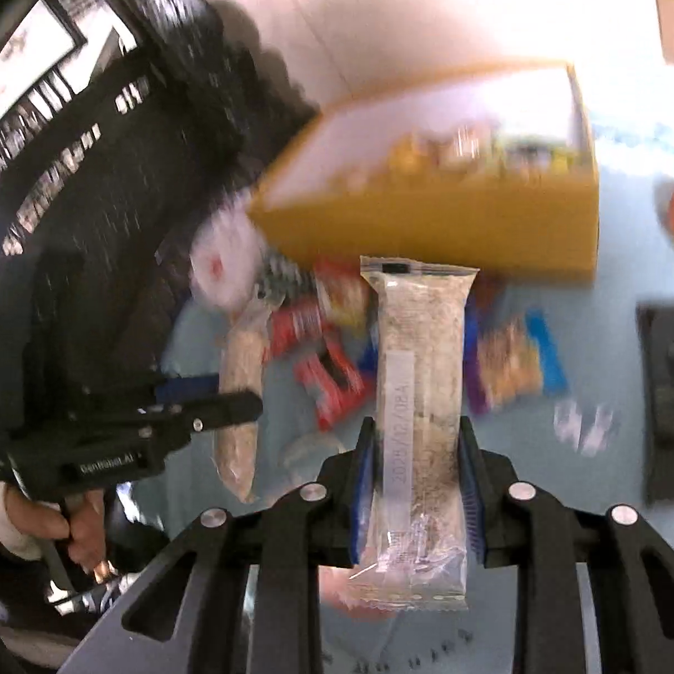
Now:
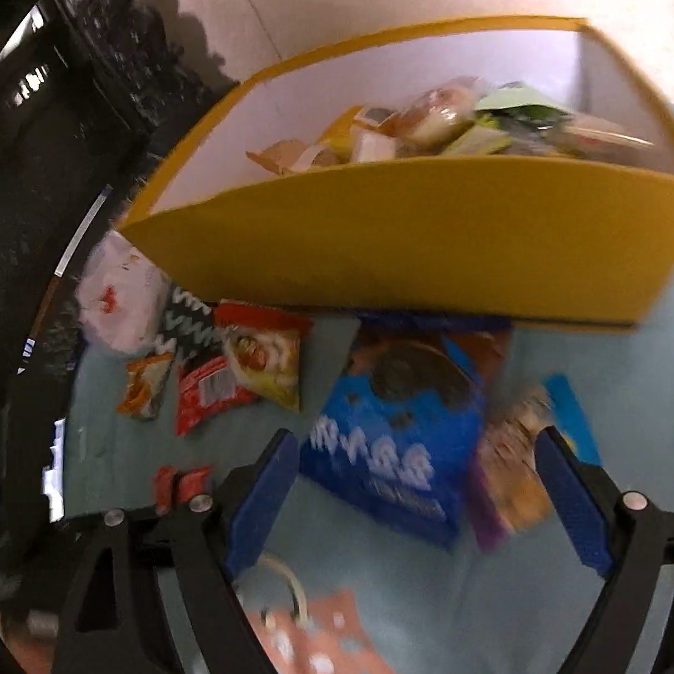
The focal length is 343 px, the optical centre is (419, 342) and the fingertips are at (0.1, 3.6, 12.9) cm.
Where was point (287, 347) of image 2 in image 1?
[361, 287]
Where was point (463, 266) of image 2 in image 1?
[471, 240]
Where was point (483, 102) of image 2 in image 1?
[494, 133]
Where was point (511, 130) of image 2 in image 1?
[511, 156]
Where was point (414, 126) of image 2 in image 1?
[448, 154]
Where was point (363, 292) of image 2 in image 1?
[414, 254]
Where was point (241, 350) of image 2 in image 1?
[330, 288]
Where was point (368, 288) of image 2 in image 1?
[417, 252]
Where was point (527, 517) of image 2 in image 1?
[504, 397]
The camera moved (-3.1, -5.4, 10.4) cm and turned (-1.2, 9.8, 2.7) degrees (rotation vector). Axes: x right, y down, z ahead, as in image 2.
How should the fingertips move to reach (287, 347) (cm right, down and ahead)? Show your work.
In image 1: (361, 287)
Lens distortion: small
Corrected for the turn = (361, 287) rotated by (1.2, -9.8, -2.7) degrees = (295, 281)
Parallax in y = 281 - 347 = -66 px
Pixels from centre = 281 - 342 = -61 px
Depth = (focal length · move down - pixels from centre · move ahead) / parallax = (343 · (-5.4) - (-61) · 10.4) / (-66) = (-1852.2 - (-634.4)) / (-66) = -1217.8 / (-66) = 18.5 cm
Right of the camera ≈ -7.5 cm
Down from the camera ≈ 0.3 cm
Offset = (right, down, depth) - fingertips = (-7.5, 0.3, 18.5) - (0.1, 3.6, 12.9) = (-7.6, -3.3, 5.6) cm
Between the fingers? no
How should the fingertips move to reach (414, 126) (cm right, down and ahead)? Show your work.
In image 1: (448, 154)
Lens distortion: too large to triangulate
Estimated depth ≈ 22.3 cm
Right of the camera ≈ -0.4 cm
Down from the camera ≈ -16.3 cm
Offset = (right, down, depth) - fingertips = (-0.4, -16.3, 22.3) - (0.1, 3.6, 12.9) = (-0.5, -19.9, 9.4) cm
Between the fingers? no
